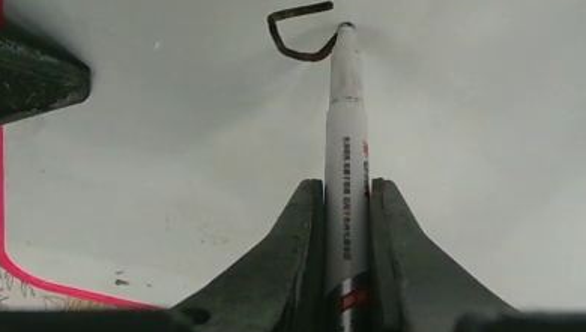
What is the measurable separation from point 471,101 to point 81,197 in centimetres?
14.4

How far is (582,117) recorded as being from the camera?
0.188 meters

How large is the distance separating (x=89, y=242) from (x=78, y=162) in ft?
0.157

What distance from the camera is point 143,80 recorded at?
0.198 meters

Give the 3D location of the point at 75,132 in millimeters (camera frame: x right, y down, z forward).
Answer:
(-71, -11, 219)

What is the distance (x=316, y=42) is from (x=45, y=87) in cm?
7.7

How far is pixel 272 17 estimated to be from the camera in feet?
0.575

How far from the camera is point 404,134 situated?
0.663 feet

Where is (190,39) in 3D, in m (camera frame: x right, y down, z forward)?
(-0.029, -0.036, 0.185)

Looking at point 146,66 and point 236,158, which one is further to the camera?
point 236,158

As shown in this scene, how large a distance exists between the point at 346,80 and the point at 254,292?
8.4cm

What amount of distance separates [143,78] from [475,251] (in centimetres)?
13.6

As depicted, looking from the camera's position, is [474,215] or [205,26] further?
[474,215]

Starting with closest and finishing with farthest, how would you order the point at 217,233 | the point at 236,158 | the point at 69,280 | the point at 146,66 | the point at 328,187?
the point at 328,187, the point at 146,66, the point at 236,158, the point at 217,233, the point at 69,280

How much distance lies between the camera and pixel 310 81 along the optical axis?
0.191 m

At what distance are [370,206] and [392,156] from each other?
83 millimetres

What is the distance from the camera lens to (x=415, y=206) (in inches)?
8.96

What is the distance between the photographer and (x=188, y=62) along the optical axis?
191 mm

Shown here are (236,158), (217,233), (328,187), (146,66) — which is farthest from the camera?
(217,233)

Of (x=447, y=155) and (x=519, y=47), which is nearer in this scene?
(x=519, y=47)

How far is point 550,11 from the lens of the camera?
0.533 ft

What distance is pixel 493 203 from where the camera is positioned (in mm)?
222

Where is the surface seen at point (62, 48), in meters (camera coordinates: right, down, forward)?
(-0.066, -0.034, 0.192)
